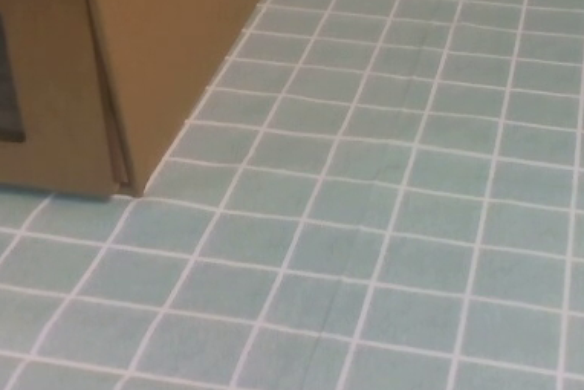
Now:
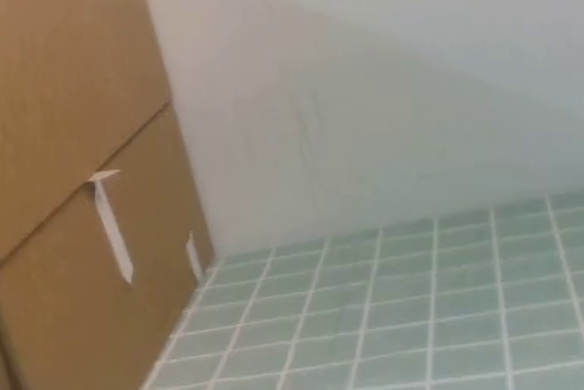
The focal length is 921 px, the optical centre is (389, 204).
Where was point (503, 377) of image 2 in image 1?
[570, 171]
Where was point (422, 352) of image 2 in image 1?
[494, 122]
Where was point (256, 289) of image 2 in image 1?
[333, 0]
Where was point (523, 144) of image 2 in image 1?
out of view
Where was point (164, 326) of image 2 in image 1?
[238, 20]
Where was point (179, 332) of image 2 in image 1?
[251, 28]
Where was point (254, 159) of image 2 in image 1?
out of view
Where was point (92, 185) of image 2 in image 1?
out of view
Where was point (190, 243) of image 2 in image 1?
out of view
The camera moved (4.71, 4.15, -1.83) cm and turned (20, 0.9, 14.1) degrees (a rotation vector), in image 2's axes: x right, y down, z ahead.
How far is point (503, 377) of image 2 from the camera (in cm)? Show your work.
Same point in image 1: (570, 171)
Lens distortion: small
Without the rotation = (570, 171) rotated by (-20, -0.9, -14.1) degrees = (589, 454)
Shift in x = 589 - 503 = 86 px
Pixels from centre = 589 - 389 = 200 px
Depth = (focal length * move right - pixels from centre * move ahead) / shift = (921 * 4.71 - 200 * (-1.83)) / 86 = (4337.91 - (-366)) / 86 = 4703.91 / 86 = 54.7 cm
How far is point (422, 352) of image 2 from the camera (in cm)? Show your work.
Same point in image 1: (494, 122)
Lens distortion: small
Without the rotation = (494, 122) rotated by (-20, -0.9, -14.1) degrees = (499, 423)
Shift in x = 499 - 422 = 77 px
Pixels from centre = 499 - 389 = 110 px
Depth = (focal length * move right - pixels from centre * move ahead) / shift = (921 * 4.71 - 110 * (-1.83)) / 77 = (4337.91 - (-201.3)) / 77 = 4539.21 / 77 = 59.0 cm
